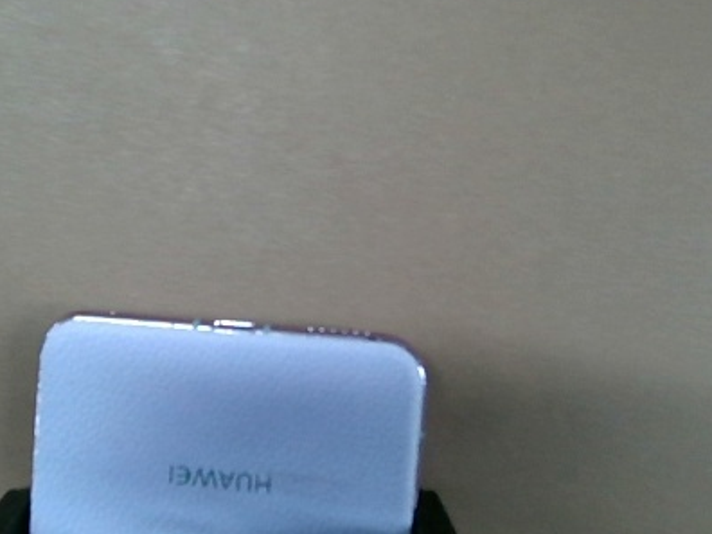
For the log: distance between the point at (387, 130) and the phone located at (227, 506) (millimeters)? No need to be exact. approximately 82 mm
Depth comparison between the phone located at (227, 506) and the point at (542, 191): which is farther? the point at (542, 191)
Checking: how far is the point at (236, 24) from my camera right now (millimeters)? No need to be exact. approximately 145 mm
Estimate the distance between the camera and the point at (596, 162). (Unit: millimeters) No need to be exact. approximately 153 mm
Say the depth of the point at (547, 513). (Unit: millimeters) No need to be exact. approximately 153 mm
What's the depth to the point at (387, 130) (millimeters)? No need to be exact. approximately 148 mm
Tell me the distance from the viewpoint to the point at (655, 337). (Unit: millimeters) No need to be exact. approximately 155 mm
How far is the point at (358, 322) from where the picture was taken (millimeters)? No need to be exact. approximately 148 mm
